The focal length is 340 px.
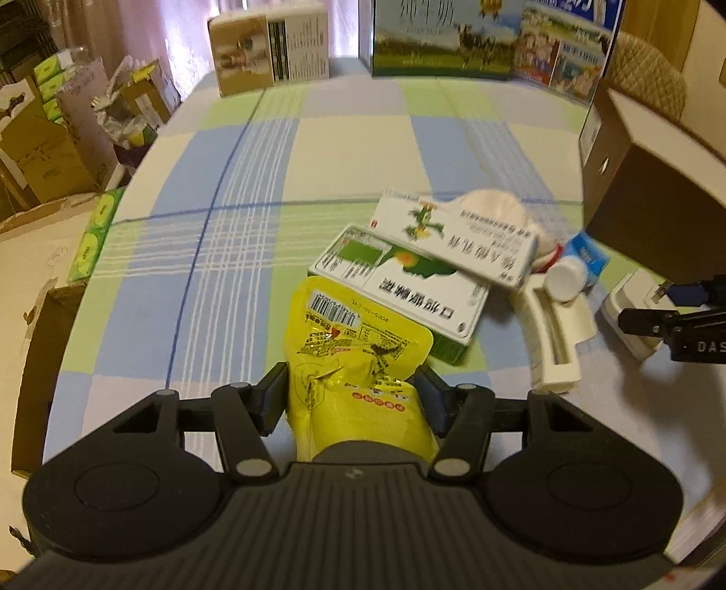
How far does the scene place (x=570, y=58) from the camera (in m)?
0.444

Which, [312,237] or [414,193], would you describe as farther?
[414,193]

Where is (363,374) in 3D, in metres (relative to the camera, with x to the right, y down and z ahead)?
(0.003, 0.034, 0.133)

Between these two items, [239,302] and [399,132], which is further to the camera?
[399,132]

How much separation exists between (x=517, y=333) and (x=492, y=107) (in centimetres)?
39.6

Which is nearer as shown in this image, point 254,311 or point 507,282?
point 507,282

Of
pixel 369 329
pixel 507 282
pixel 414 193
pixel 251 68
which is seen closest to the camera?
pixel 369 329

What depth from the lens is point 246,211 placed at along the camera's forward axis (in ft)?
1.000

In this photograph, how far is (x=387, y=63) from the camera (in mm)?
472

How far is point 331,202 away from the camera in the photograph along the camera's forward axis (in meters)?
0.311

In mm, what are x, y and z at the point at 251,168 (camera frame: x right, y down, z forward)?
(-113, -132, 344)

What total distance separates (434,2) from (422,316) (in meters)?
0.507

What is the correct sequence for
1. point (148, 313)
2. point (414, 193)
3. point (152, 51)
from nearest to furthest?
1. point (148, 313)
2. point (414, 193)
3. point (152, 51)

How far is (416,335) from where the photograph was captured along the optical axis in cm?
17.3

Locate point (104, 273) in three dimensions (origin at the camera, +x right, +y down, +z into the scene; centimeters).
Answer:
(-24.2, -1.4, 26.3)

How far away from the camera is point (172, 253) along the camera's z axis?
0.907 feet

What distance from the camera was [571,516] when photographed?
0.130 feet

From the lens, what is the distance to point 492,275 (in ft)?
0.675

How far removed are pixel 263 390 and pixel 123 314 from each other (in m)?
0.210

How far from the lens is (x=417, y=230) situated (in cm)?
23.4

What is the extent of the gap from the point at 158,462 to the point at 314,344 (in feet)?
0.324

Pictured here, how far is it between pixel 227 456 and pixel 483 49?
66.1 cm

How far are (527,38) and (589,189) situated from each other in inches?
16.28
